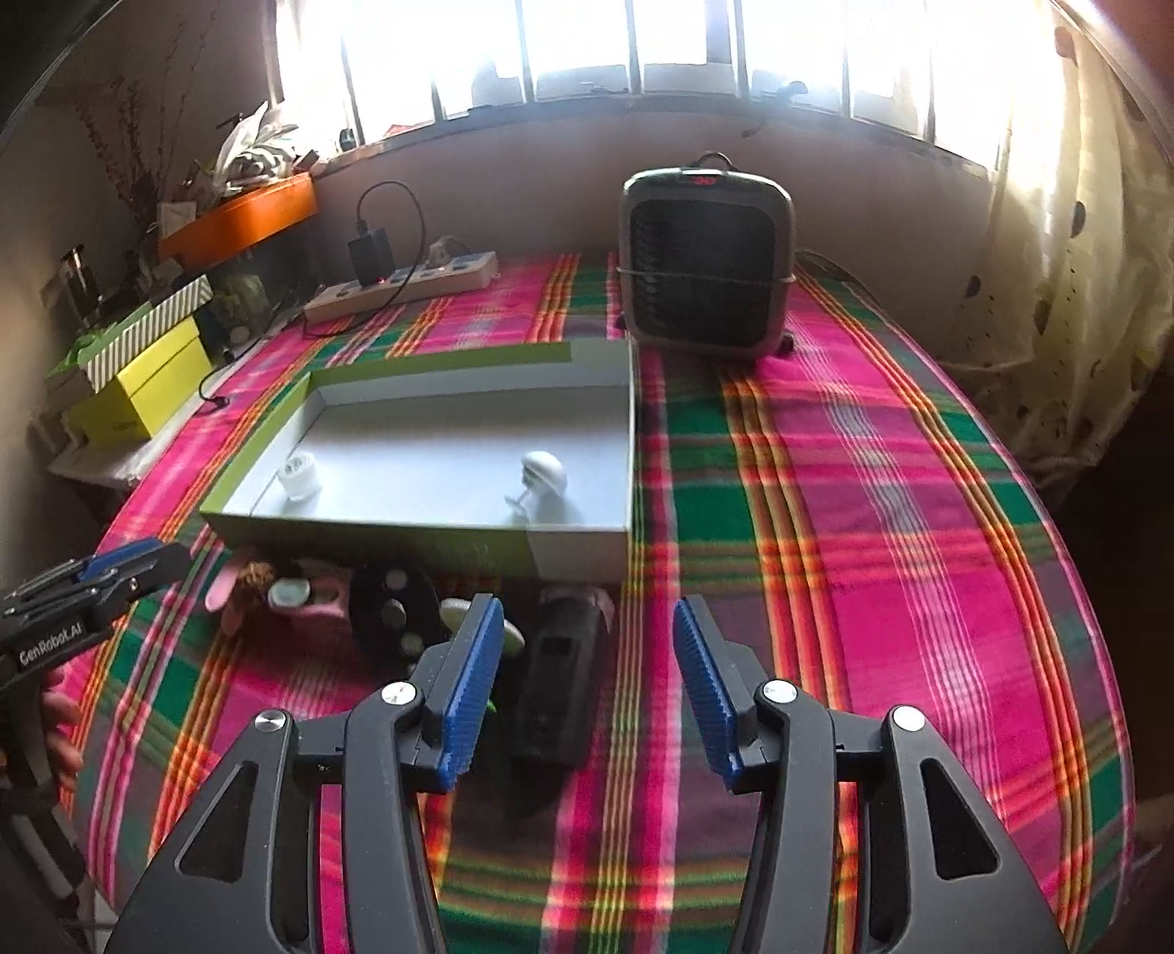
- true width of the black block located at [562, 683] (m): 0.025
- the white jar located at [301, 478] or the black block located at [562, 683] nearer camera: black block
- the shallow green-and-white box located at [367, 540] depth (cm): 18.0
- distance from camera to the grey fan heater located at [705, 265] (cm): 25.4
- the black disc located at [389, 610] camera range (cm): 15.6
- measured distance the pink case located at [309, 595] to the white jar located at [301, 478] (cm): 9.4
